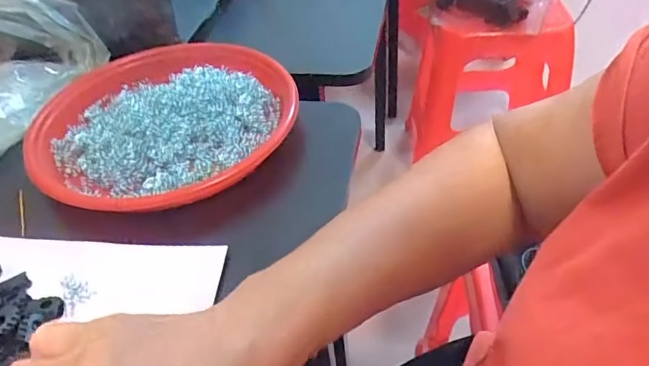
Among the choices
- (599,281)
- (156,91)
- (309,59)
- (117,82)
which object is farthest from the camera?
(309,59)

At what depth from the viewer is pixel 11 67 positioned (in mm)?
519

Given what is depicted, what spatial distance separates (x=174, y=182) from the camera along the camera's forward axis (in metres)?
0.402

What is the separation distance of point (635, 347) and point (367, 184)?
133.4 cm

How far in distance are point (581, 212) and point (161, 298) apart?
27.4 centimetres

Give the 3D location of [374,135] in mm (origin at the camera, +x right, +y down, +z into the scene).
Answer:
(154, -145, 1512)

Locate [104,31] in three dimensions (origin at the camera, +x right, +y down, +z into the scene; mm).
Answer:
(-246, -169, 555)

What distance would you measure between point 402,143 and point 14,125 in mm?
1077

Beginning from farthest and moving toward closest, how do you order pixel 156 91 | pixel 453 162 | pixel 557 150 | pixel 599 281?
pixel 156 91 > pixel 453 162 > pixel 557 150 > pixel 599 281

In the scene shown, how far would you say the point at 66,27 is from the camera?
525mm

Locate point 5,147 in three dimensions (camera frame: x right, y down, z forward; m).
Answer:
(-0.297, -0.033, 0.461)

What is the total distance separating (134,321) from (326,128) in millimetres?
302

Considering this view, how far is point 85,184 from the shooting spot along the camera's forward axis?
0.417 m

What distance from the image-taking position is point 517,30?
113.8cm

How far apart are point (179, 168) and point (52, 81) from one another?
0.689 feet

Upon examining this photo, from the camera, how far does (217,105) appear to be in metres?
0.450

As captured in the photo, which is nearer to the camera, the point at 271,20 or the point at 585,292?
the point at 585,292

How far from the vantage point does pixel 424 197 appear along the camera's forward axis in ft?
1.023

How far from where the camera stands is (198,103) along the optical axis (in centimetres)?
44.7

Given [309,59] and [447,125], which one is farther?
[447,125]

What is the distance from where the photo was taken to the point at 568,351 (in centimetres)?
21.6

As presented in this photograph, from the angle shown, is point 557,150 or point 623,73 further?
point 557,150

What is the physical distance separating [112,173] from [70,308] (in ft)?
0.409
